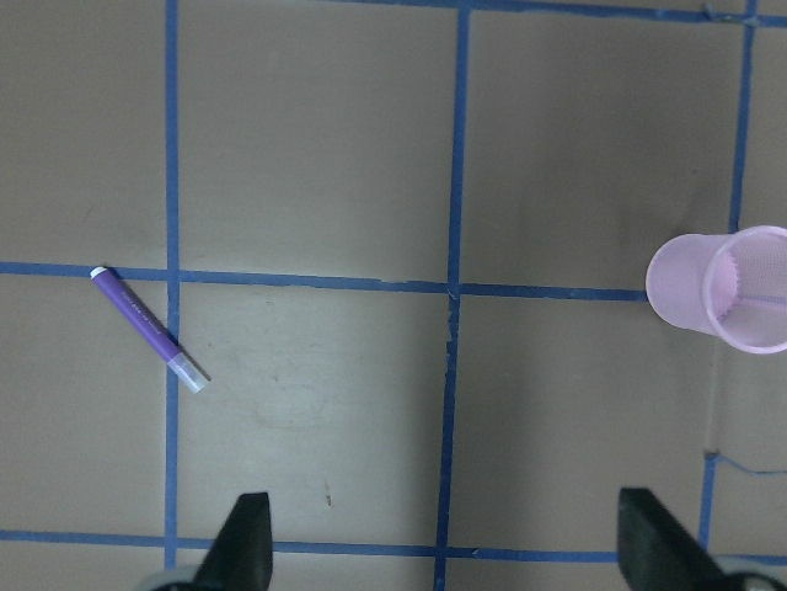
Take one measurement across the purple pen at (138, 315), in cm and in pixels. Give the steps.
True size: about 13.3 cm
Opposite edges: (96, 268), (203, 387)
Apparent size = sqrt((203 - 96)^2 + (387 - 268)^2) = 160 px
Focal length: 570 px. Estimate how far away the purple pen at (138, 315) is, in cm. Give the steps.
Depth = focal length * true size / apparent size = 570 * 13.3 / 160 = 47.4 cm
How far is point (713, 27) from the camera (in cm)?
48.3
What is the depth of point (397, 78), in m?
0.479
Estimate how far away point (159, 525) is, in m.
0.506
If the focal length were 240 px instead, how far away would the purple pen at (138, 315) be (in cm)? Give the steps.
Depth = focal length * true size / apparent size = 240 * 13.3 / 160 = 19.9 cm
